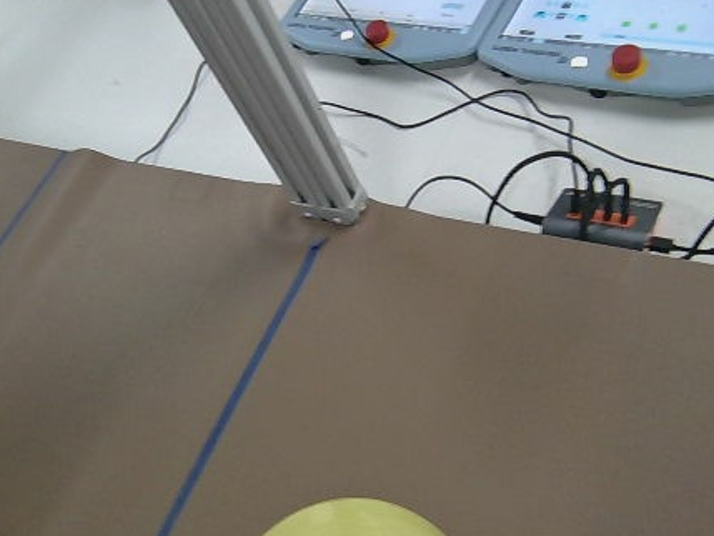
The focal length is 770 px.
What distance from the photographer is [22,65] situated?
50.08 inches

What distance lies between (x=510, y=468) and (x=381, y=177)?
1.369 ft

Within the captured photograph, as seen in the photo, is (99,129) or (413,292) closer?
(413,292)

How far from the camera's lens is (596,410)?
53.8 cm

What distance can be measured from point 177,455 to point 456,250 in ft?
0.94

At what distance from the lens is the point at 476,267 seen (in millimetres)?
634

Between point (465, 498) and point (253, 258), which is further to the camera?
point (253, 258)

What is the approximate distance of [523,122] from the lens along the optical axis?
842 millimetres

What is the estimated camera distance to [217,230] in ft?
2.48

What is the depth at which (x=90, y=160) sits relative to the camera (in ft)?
2.90

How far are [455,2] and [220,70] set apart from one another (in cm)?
46.9

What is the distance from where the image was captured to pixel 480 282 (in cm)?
62.5

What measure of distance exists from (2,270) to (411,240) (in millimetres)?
467

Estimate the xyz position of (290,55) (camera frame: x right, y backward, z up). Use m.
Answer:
(-0.049, -0.561, 0.155)

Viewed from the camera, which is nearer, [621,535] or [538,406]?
[621,535]

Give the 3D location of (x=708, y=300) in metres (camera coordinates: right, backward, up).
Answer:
(0.249, -0.557, -0.023)

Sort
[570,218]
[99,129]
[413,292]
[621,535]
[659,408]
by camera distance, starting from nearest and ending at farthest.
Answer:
1. [621,535]
2. [659,408]
3. [413,292]
4. [570,218]
5. [99,129]

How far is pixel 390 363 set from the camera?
0.61m

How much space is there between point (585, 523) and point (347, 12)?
72.7cm

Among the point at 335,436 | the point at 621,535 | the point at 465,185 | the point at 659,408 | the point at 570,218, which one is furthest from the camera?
the point at 465,185

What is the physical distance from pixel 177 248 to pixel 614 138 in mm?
453

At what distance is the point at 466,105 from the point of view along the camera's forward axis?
2.900ft

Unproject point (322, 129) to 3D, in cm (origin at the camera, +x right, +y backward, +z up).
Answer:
(-2.8, -61.7, 11.1)
